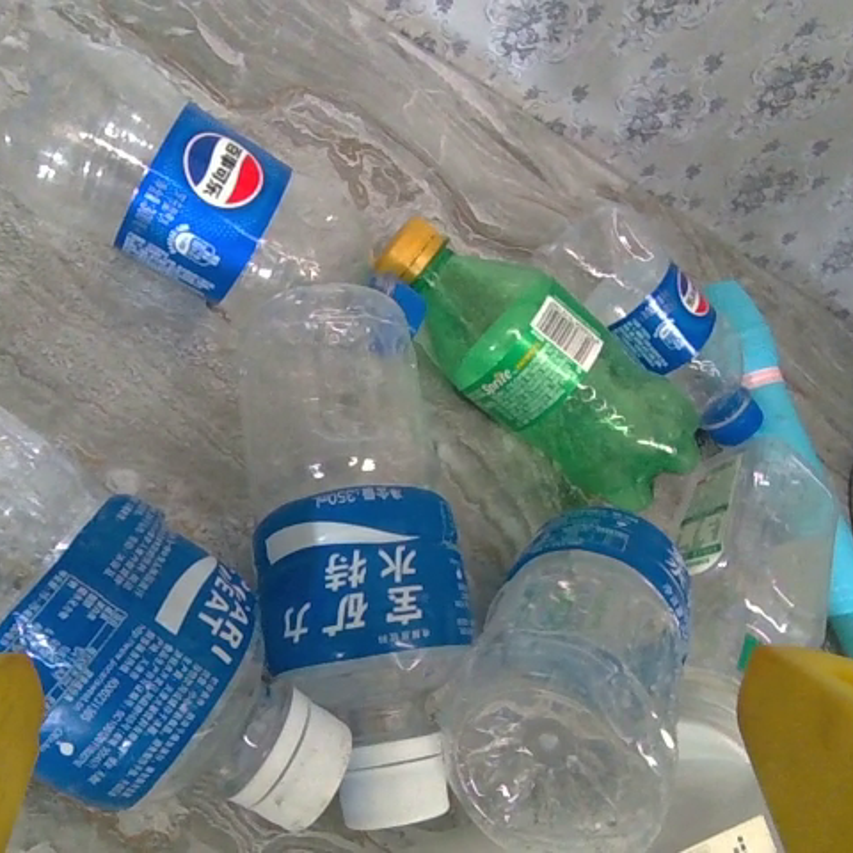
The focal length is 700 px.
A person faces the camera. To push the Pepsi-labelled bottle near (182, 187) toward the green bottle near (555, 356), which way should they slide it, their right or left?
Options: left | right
left

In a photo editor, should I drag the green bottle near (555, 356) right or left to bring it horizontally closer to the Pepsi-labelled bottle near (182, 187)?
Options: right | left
left

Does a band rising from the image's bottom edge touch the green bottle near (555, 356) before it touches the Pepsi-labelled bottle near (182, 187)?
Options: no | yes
yes

